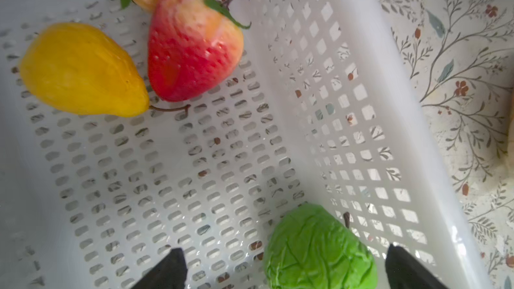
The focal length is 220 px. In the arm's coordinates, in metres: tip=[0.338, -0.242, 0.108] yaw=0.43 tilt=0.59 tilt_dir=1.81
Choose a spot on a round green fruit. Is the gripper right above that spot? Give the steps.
Round green fruit: pixel (320, 265)
Where the gripper would land: (274, 226)
Error right in the image ≈ 0.023 m
Error up in the image ≈ -0.014 m
Image right, in the arm's axes = (cos(yaw), sin(yaw)) = (cos(0.43), sin(0.43)) = (0.909, 0.417)
Image up, in the arm's axes = (-sin(yaw), cos(yaw)) = (-0.417, 0.909)
Move = error right * image right + error up * image up = 0.023 * (0.909, 0.417) + (-0.014) * (-0.417, 0.909) = (0.027, -0.003) m
New position = tip + move = (0.338, -0.242) + (0.027, -0.003) = (0.365, -0.245) m
Distance to move = sqrt(0.027^2 + (-0.003)^2) = 0.027 m
Lined up (within 0.02 m)? 0.027 >= 0.02, so no
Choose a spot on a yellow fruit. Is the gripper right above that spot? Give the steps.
Yellow fruit: pixel (78, 71)
Where the gripper would land: (274, 226)
Error right in the image ≈ -0.112 m
Error up in the image ≈ 0.087 m
Image right, in the arm's axes = (cos(yaw), sin(yaw)) = (cos(0.43), sin(0.43)) = (0.909, 0.417)
Image up, in the arm's axes = (-sin(yaw), cos(yaw)) = (-0.417, 0.909)
Move = error right * image right + error up * image up = -0.112 * (0.909, 0.417) + 0.087 * (-0.417, 0.909) = (-0.138, 0.032) m
New position = tip + move = (0.338, -0.242) + (-0.138, 0.032) = (0.200, -0.210) m
Distance to move = sqrt((-0.138)^2 + 0.032^2) = 0.142 m
Lined up (within 0.02 m)? 0.142 >= 0.02, so no
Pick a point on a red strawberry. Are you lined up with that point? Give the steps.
Red strawberry: pixel (196, 34)
Where the gripper would land: (274, 226)
Error right in the image ≈ -0.050 m
Error up in the image ≈ 0.112 m
Image right, in the arm's axes = (cos(yaw), sin(yaw)) = (cos(0.43), sin(0.43)) = (0.909, 0.417)
Image up, in the arm's axes = (-sin(yaw), cos(yaw)) = (-0.417, 0.909)
Move = error right * image right + error up * image up = -0.050 * (0.909, 0.417) + 0.112 * (-0.417, 0.909) = (-0.092, 0.081) m
New position = tip + move = (0.338, -0.242) + (-0.092, 0.081) = (0.246, -0.161) m
Distance to move = sqrt((-0.092)^2 + 0.081^2) = 0.123 m
Lined up (within 0.02 m)? 0.123 >= 0.02, so no
